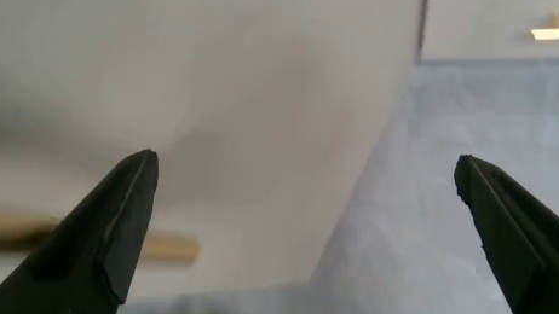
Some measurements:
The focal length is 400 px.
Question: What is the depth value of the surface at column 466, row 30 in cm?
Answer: 55 centimeters

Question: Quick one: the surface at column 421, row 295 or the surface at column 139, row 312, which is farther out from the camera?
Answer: the surface at column 139, row 312

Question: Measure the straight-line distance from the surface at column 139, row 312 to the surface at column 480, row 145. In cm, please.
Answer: 71 centimeters

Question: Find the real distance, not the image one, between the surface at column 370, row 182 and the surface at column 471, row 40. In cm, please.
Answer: 28 centimeters

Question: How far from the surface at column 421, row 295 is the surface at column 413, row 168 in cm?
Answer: 21 centimeters

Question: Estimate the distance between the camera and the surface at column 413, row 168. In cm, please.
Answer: 70 centimeters

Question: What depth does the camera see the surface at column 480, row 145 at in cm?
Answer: 68 centimeters

